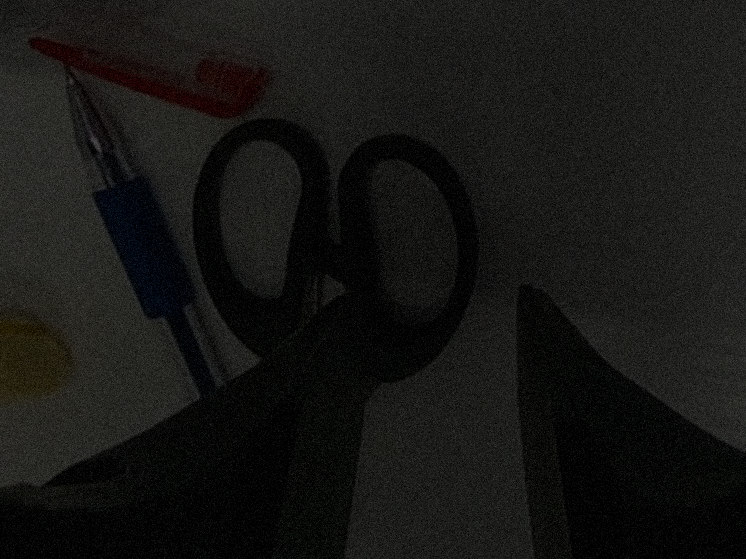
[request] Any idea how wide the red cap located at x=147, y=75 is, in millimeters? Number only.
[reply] 13
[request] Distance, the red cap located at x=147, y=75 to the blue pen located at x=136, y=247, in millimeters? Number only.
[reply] 36
